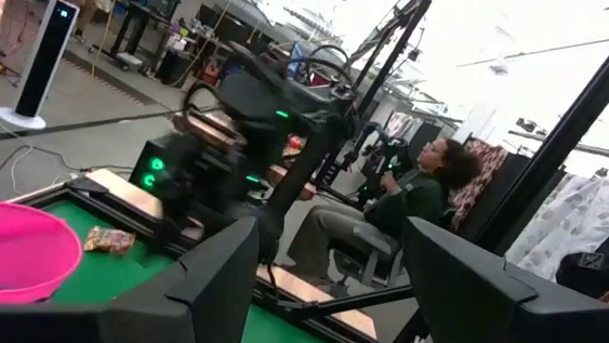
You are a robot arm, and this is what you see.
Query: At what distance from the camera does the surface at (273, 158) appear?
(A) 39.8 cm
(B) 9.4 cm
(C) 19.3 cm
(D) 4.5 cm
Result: A
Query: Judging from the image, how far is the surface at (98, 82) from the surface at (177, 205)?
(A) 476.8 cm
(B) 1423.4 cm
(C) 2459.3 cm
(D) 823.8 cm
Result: A
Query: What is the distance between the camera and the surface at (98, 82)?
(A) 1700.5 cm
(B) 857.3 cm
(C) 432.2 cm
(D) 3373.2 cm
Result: C
